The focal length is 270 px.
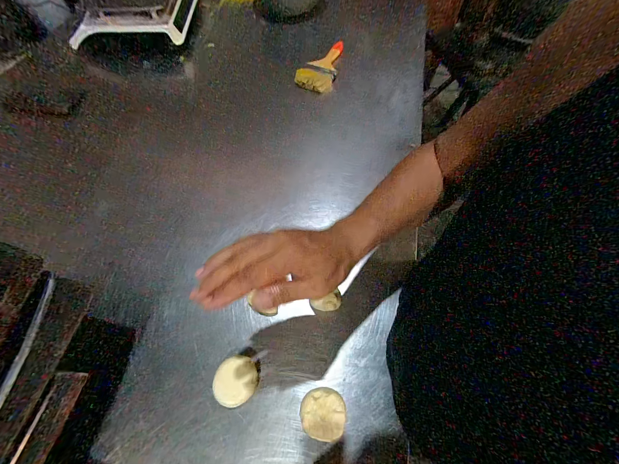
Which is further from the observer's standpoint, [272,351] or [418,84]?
[418,84]

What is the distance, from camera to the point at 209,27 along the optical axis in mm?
829

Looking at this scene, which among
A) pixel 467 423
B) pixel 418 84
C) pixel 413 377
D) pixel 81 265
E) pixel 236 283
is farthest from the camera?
pixel 81 265

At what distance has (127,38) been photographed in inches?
30.09

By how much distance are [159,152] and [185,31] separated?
0.395 meters

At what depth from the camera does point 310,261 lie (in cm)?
23.0

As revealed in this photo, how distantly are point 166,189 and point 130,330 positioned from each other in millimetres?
655

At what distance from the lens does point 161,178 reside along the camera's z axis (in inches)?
38.13

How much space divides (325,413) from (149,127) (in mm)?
1032

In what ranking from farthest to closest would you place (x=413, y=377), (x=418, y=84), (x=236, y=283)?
(x=418, y=84) > (x=413, y=377) > (x=236, y=283)

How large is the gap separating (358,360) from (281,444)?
0.521 ft

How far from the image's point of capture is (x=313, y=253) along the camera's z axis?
234 mm

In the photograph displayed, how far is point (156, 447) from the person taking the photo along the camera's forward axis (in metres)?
0.382

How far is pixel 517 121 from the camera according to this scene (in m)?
0.332

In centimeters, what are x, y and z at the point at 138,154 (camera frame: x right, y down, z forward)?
(-60.1, -27.4, 94.2)

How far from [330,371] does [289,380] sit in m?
0.064

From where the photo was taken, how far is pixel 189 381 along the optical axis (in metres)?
0.428

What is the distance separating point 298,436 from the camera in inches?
14.90

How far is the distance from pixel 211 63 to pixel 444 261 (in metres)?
0.884

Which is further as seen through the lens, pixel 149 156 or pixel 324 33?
pixel 149 156

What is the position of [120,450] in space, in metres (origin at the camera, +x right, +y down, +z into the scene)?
(-0.267, 0.309, 0.379)

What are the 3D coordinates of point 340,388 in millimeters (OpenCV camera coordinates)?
(46, 236, 405)
